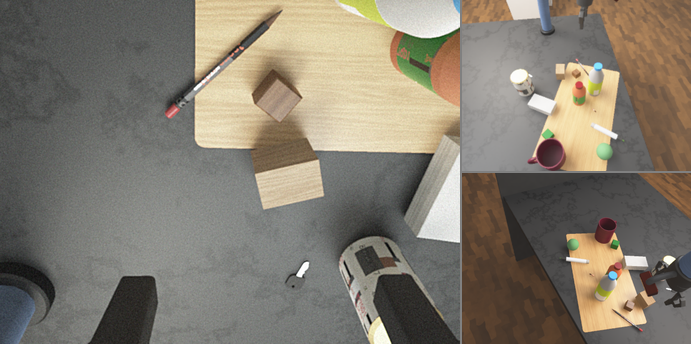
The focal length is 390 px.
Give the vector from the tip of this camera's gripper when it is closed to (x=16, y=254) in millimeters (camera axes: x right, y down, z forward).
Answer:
(-260, 60, 333)

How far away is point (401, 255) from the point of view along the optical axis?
43.8 centimetres

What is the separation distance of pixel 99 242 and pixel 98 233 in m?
0.01

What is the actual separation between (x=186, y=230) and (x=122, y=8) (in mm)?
241

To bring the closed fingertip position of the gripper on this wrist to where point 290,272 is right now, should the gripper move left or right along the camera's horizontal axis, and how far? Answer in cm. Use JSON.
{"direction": "right", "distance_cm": 6.4}

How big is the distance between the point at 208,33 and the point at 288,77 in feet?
0.27

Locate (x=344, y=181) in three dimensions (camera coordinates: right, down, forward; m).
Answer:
(0.124, 0.010, 0.424)

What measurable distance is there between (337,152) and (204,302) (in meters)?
0.26

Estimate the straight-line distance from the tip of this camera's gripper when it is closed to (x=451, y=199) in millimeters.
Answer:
348

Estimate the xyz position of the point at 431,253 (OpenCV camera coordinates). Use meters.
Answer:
(0.247, 0.100, 0.479)

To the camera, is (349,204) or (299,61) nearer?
(299,61)

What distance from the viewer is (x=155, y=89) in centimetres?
36.7

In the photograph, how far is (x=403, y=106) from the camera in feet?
1.25

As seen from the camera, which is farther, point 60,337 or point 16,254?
point 60,337

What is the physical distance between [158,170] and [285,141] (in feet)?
0.44

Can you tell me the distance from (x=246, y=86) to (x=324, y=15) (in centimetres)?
9.1

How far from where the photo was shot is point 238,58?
0.35 metres

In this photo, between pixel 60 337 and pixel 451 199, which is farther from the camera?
pixel 60 337

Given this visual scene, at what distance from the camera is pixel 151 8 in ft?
1.09

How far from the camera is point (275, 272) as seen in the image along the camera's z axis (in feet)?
1.58

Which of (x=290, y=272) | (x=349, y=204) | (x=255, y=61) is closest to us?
(x=255, y=61)

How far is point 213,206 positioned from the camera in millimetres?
433

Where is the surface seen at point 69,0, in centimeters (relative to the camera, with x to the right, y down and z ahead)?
(-13.4, -14.5, 32.8)

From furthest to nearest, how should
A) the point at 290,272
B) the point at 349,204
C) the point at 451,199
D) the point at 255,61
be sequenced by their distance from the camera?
the point at 290,272 > the point at 349,204 > the point at 451,199 > the point at 255,61

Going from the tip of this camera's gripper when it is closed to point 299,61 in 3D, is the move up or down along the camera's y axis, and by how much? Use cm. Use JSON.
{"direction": "up", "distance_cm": 13.8}

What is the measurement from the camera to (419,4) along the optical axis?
204 mm

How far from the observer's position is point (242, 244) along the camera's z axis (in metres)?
0.46
